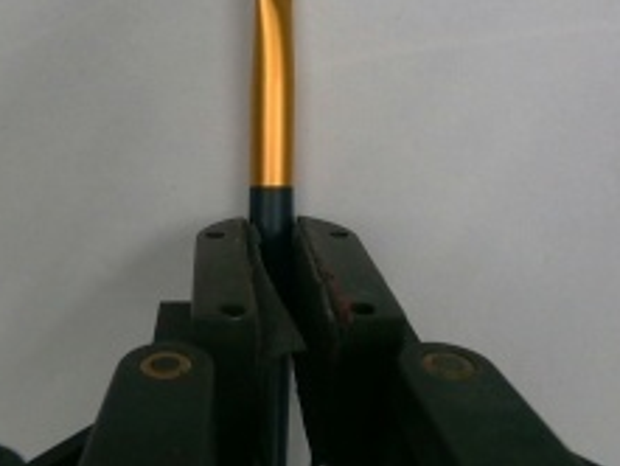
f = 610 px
**Question:** Please tell me the depth of the spot at pixel (615, 315) as seen from the camera. No need to be exact.
**Answer:** 0.12 meters.

**Question:** Need depth of the thin brush located at (270, 85) from the camera. No need to be exact.
**Answer:** 0.10 meters.

**Question:** I want to know how far the spot at pixel (77, 349) is from the camera. No need to be exact.
**Answer:** 0.10 meters.

**Question:** How far is the spot at pixel (172, 287) from me, looking through this camera? No need to be exact.
**Answer:** 0.11 meters.

